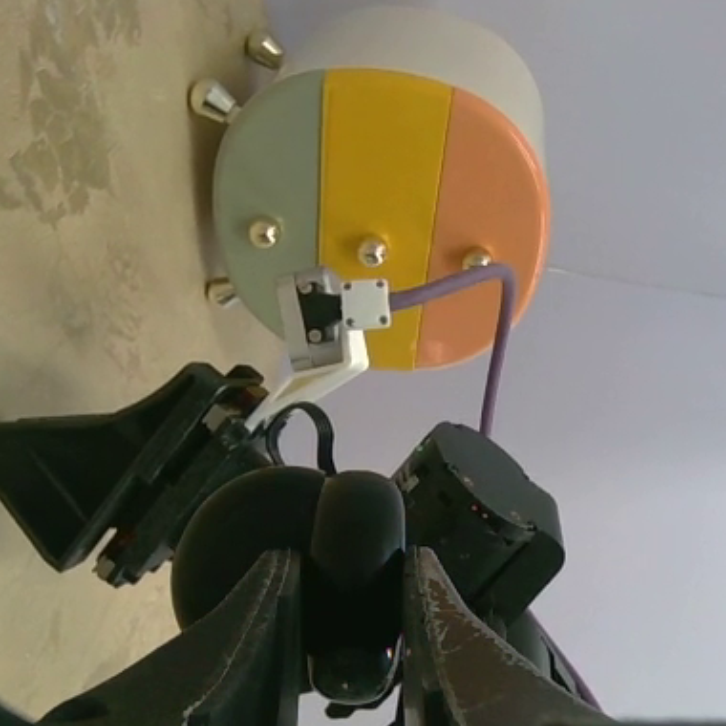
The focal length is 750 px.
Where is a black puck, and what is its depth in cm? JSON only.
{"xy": [352, 524], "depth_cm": 14.1}
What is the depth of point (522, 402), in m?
0.923
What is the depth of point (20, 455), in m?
0.309
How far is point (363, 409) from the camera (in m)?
0.907
